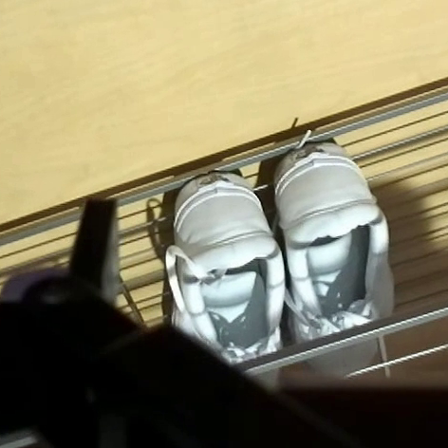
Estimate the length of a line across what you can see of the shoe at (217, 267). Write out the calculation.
Real size ≈ 9.5 cm
Opposite edges: (167, 274), (283, 260)
Size in pixels = √((283 − 167)² + (274 − 260)²) = 117 px
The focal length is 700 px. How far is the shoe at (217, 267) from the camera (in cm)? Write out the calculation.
Distance from the camera = focal length × real size / size in pixels = 700 × 9.5 / 117 = 56.8 cm
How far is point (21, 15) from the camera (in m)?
0.530
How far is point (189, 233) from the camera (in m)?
0.575
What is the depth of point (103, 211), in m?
0.149
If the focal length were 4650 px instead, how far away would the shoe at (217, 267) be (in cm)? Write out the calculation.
Distance from the camera = focal length × real size / size in pixels = 4650 × 9.5 / 117 = 377.6 cm
